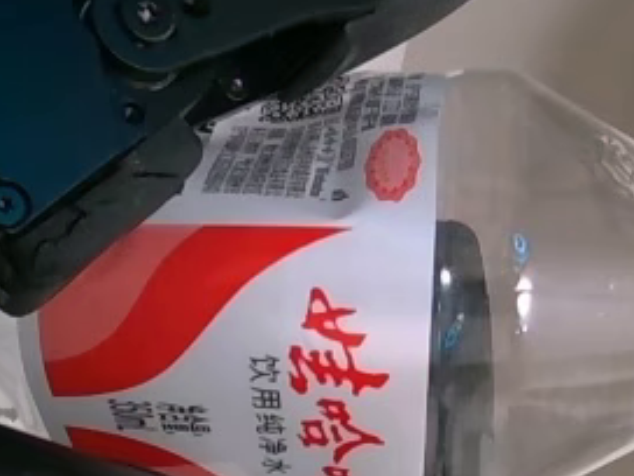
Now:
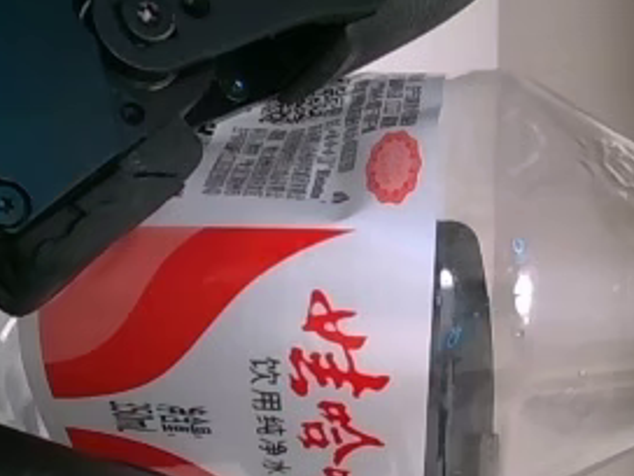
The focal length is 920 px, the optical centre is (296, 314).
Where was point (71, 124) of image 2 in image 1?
on the gripper
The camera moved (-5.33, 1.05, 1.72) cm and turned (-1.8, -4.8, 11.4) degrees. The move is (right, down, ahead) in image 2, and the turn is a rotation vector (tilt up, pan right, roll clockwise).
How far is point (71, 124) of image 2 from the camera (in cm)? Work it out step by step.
Same point in image 1: it moves with the camera, so can't triangulate
Estimated depth ≈ 7.8 cm
